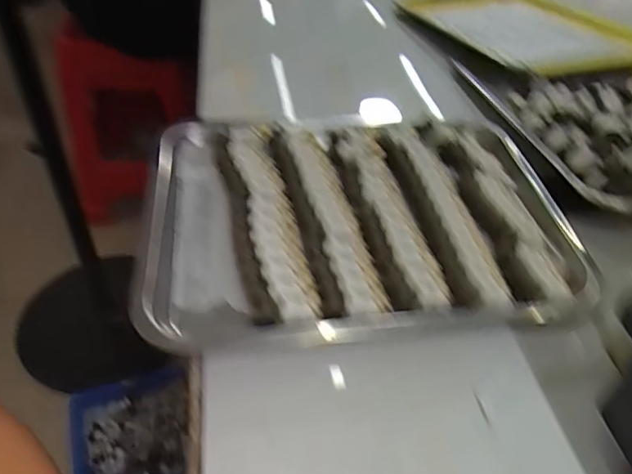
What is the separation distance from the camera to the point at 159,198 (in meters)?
0.42

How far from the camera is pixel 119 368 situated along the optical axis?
1.42 metres

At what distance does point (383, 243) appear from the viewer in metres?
0.39

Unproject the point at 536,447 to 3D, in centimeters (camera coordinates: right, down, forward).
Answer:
(13.2, 12.6, 29.7)

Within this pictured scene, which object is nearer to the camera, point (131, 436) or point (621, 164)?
point (621, 164)

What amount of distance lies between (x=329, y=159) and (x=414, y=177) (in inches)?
3.39

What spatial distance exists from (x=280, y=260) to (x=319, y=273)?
30mm

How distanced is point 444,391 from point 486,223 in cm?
17.1

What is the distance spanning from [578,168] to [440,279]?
19.8 cm

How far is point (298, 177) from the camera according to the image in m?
0.44

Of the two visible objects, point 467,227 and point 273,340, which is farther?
point 467,227

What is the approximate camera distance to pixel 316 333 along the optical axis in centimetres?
33.5

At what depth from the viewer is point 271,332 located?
0.34 metres

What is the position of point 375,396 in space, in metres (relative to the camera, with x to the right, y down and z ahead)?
(0.038, 0.100, 0.319)

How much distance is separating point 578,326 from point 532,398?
7.7cm

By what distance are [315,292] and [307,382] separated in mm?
72

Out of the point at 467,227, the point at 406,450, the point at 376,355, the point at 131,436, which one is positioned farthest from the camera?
the point at 131,436

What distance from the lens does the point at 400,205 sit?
17.31 inches

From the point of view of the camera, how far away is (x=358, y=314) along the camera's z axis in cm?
34.7

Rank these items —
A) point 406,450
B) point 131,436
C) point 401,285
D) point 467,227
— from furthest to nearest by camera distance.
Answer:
point 131,436, point 467,227, point 401,285, point 406,450

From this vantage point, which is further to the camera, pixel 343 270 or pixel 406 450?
pixel 343 270

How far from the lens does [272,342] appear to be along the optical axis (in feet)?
1.08

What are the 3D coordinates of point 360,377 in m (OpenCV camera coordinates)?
(0.029, 0.090, 0.325)
